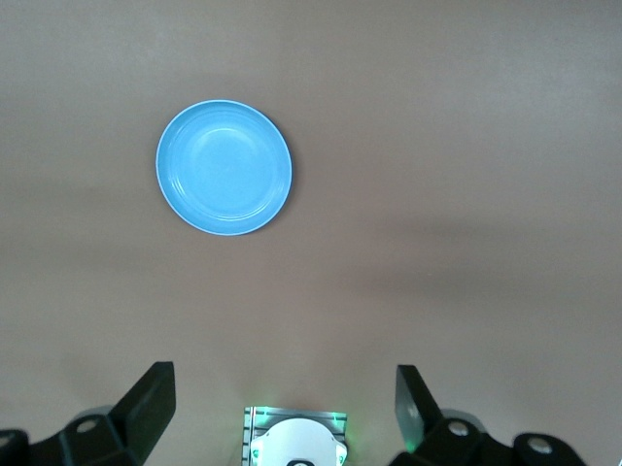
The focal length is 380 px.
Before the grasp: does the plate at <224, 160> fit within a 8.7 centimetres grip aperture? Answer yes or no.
No
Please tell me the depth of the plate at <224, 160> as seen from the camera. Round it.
Approx. 56 centimetres
